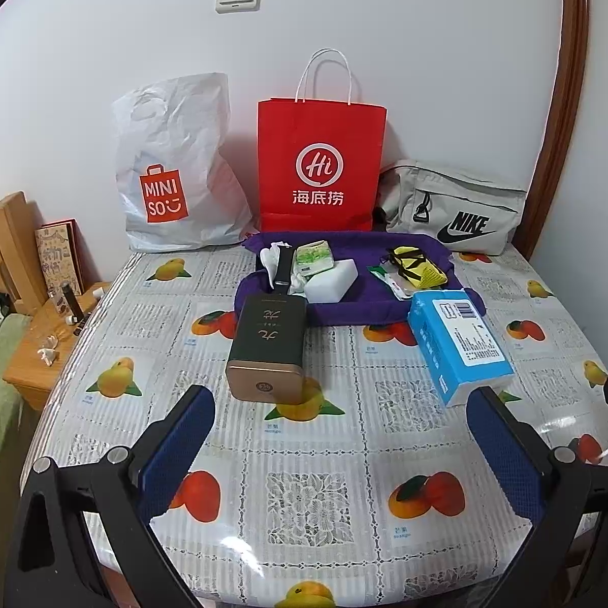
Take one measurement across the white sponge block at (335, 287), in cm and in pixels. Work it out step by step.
Physical size ≈ 4.6 cm
Edge pixels: (324, 271), (342, 297)
Size in the image = √((342 − 324)² + (297 − 271)²) = 32 px
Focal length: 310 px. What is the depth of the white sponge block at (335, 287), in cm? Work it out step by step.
Depth = focal length × physical size / size in the image = 310 × 4.6 / 32 = 44.6 cm
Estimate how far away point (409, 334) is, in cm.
44.2
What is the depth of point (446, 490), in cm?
26.8
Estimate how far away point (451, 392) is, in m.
0.331
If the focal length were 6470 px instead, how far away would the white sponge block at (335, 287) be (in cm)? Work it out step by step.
Depth = focal length × physical size / size in the image = 6470 × 4.6 / 32 = 930.1 cm
